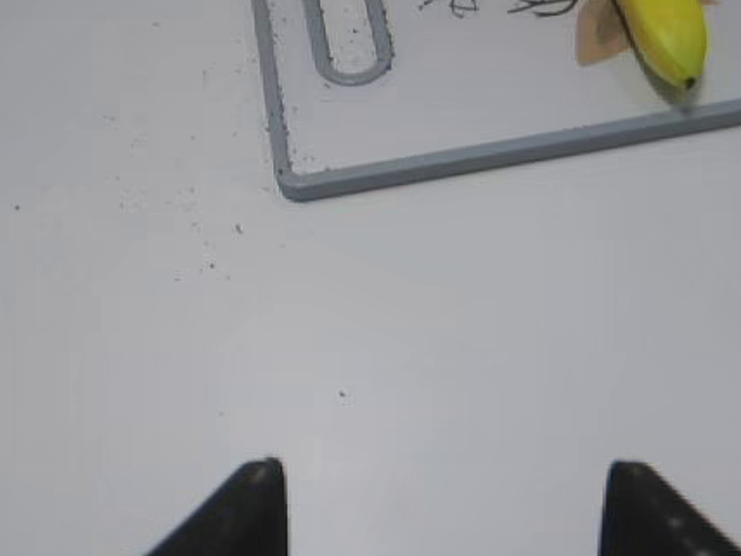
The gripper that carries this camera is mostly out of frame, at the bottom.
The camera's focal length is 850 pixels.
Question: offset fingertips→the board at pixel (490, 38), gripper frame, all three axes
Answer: right 2.7 cm / up 4.5 cm / forward 34.4 cm

